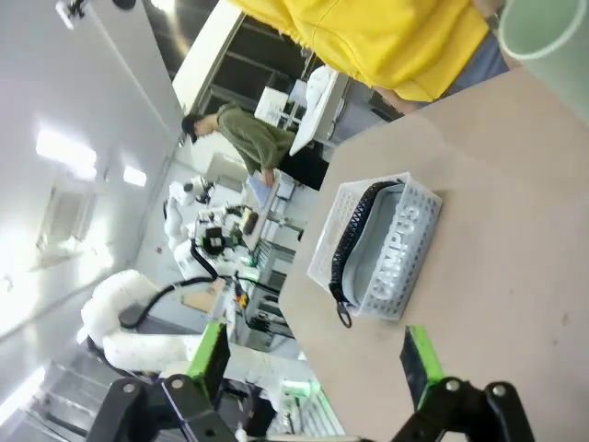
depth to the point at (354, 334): 56.9 centimetres
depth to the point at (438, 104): 55.8 centimetres
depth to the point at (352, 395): 49.5 centimetres
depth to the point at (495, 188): 35.8 centimetres
